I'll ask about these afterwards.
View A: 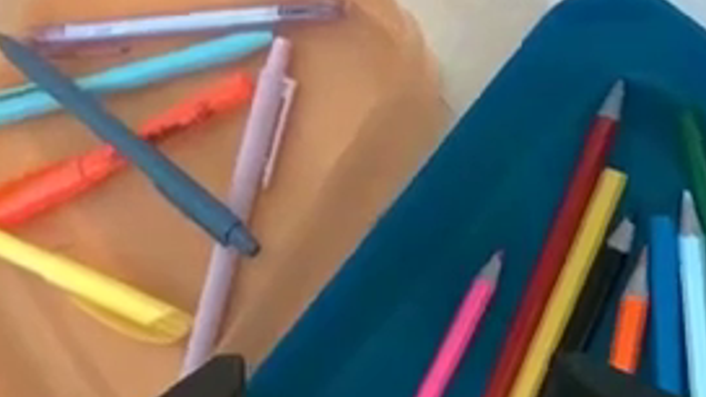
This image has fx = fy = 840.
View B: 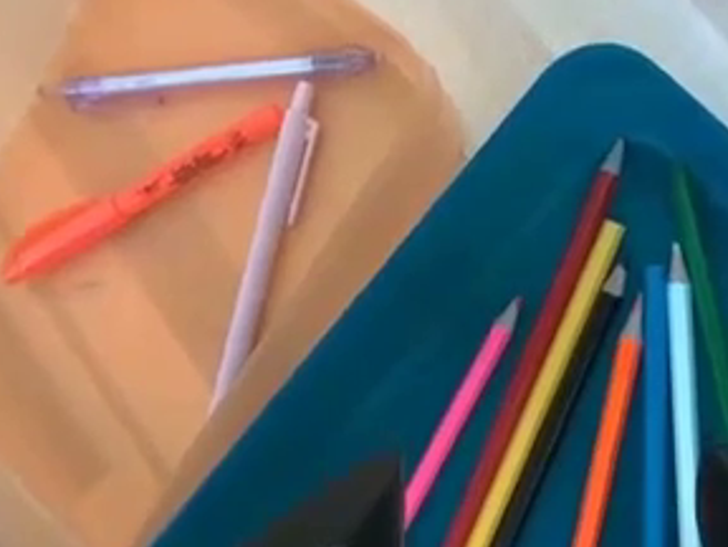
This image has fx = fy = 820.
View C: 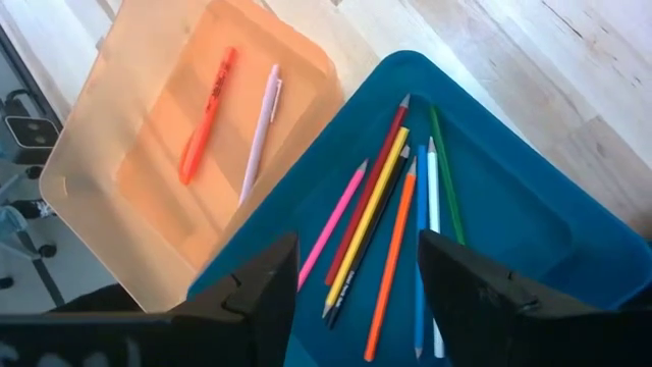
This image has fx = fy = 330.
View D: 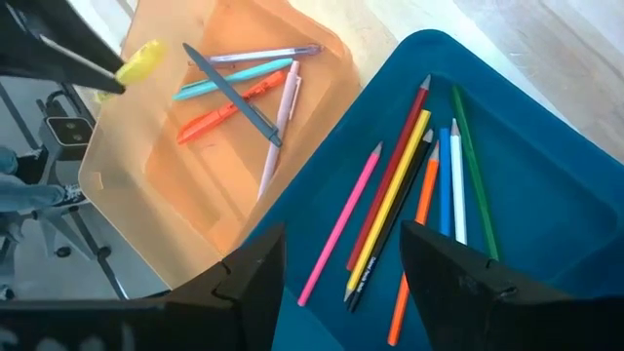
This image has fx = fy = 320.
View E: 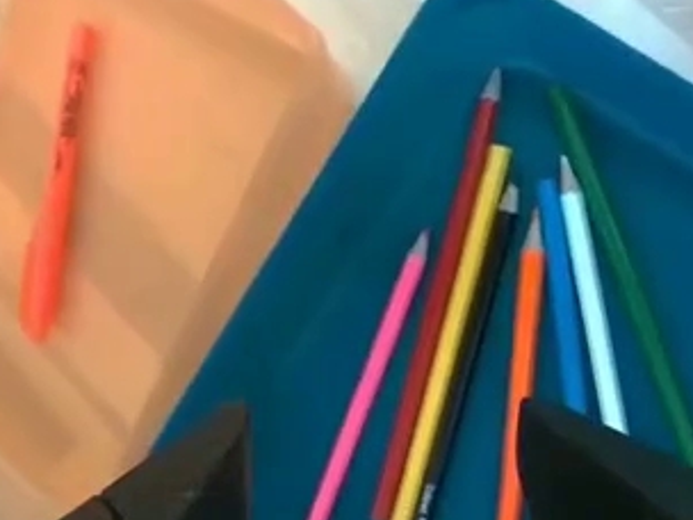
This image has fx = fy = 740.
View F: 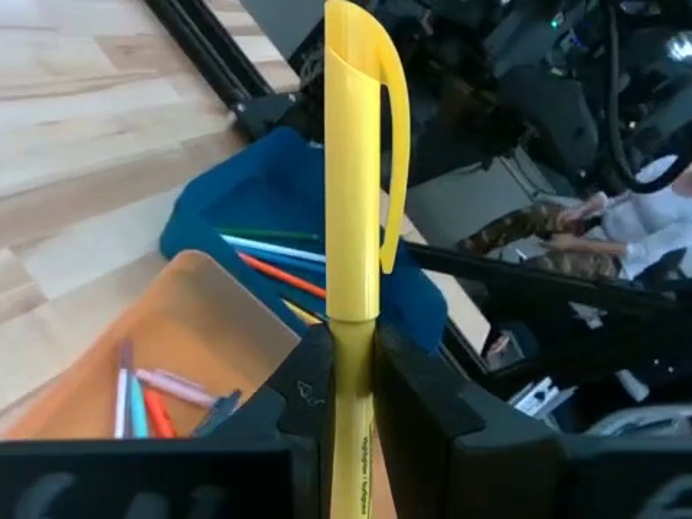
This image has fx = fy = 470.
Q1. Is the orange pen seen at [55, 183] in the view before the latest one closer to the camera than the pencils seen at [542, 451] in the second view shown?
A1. No

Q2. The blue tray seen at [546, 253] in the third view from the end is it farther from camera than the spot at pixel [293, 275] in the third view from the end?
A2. No

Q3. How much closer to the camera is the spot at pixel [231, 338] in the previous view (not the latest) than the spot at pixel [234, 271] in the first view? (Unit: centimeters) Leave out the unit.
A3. 6.3

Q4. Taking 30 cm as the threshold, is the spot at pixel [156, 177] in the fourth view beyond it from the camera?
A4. Yes

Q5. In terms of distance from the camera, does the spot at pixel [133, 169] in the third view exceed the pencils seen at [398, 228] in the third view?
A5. Yes

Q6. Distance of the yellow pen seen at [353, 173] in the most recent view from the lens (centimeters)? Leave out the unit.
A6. 9.2

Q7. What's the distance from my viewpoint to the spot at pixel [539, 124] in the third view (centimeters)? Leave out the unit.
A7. 23.7

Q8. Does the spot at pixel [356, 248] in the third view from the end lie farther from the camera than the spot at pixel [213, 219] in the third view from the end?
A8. No

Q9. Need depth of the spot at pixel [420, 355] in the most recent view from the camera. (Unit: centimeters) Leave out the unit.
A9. 8.8

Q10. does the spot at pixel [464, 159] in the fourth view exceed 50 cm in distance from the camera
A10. No

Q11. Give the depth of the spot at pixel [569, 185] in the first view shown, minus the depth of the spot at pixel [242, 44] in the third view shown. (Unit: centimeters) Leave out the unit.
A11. -4.9

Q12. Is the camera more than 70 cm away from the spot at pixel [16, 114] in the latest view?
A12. No

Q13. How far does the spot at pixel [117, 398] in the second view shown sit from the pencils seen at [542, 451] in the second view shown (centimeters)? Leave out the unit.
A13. 17.8

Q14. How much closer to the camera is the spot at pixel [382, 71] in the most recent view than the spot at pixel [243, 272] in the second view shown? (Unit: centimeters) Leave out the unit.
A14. 22.7

